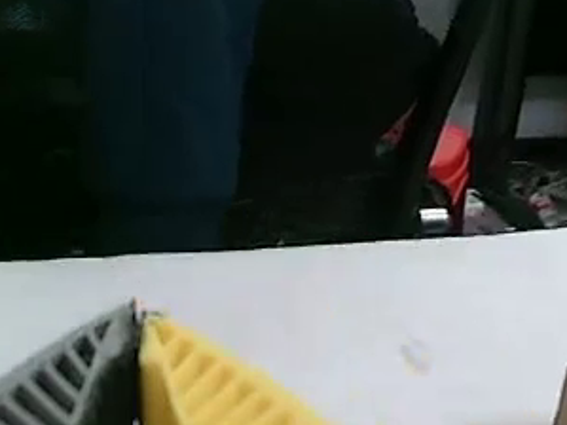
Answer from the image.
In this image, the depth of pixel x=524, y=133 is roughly two hundred twenty-seven centimetres.
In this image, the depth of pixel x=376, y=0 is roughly sixty-five centimetres.
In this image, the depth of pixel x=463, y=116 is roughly two hundred twenty-three centimetres.
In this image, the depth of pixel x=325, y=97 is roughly seventy centimetres.
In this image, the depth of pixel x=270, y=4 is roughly fifty-nine centimetres.
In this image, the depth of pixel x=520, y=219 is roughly two hundred thirteen centimetres.
